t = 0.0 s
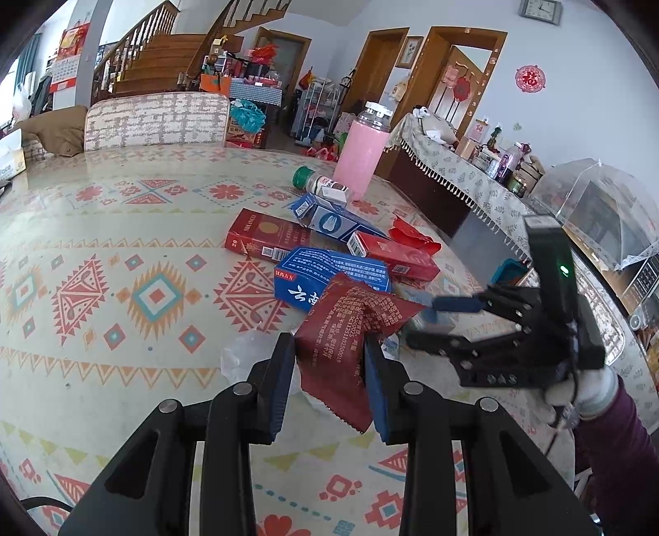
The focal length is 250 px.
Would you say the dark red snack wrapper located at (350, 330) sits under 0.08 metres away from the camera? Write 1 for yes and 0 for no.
0
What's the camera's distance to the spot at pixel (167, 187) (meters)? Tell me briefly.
Maybe 0.320 metres.
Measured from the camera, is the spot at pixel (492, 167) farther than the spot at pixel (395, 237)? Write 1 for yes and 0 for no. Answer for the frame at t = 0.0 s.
1
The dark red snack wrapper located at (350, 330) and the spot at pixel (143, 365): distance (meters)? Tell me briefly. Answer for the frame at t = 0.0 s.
About 0.158 metres apart.
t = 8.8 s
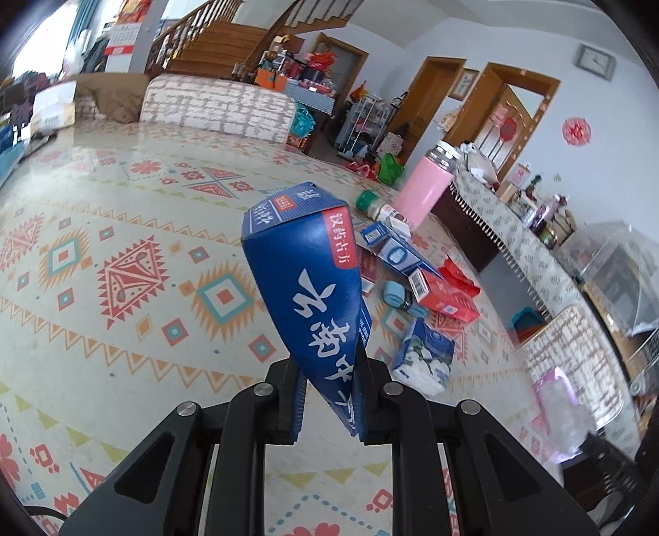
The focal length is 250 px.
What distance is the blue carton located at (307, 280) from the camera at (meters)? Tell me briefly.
0.074 metres, roughly.
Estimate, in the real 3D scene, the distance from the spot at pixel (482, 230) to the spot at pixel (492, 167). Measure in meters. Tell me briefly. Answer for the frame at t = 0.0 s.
Straight line: 0.699 metres.
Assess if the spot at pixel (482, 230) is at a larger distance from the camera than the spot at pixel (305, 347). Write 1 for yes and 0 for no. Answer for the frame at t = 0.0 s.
1
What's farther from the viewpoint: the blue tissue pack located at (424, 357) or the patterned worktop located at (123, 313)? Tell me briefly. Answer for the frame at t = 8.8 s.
The blue tissue pack, by depth.
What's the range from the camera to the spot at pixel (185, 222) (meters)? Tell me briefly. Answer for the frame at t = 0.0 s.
The depth is 0.276 metres.
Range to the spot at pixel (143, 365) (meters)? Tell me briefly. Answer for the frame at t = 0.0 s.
About 0.144 metres.
